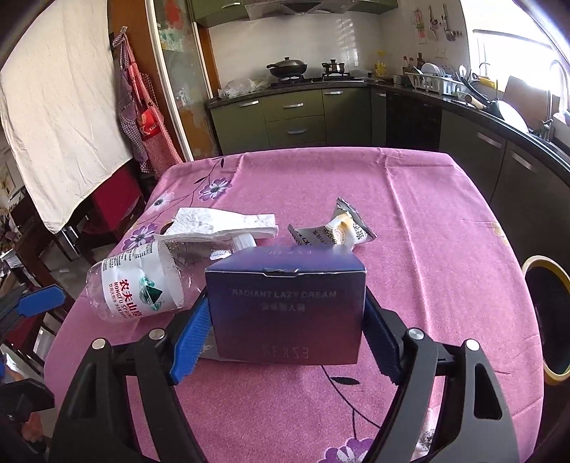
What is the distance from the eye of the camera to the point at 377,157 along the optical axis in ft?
1.098

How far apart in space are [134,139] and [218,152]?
0.818 metres

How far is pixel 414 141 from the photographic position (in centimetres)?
101.2

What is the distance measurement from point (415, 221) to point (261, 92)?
62.72 inches

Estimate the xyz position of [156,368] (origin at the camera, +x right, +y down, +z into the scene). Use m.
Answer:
(-0.041, 0.044, 0.053)

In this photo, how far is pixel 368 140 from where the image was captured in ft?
5.333

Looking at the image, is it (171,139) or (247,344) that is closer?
(247,344)

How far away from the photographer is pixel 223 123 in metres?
1.529

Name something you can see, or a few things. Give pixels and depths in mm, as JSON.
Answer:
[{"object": "pink tablecloth", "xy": [410, 221], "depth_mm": 232}, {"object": "purple box", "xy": [285, 313], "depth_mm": 95}, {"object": "white tissue", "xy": [221, 223], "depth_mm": 248}, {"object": "crushed plastic bottle", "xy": [135, 289], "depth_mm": 153}, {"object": "torn sachet", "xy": [335, 230], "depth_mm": 188}]

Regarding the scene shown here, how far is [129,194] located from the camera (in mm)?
1098

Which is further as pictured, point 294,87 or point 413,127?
point 294,87

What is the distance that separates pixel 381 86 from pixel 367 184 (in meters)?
1.413

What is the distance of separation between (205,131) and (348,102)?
1.109m

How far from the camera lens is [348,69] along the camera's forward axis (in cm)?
161.0

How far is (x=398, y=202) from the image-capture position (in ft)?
0.860

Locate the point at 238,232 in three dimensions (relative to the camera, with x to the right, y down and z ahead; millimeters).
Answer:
(-41, -3, 205)

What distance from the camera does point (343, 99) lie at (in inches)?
55.94

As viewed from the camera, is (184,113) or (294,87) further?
(294,87)
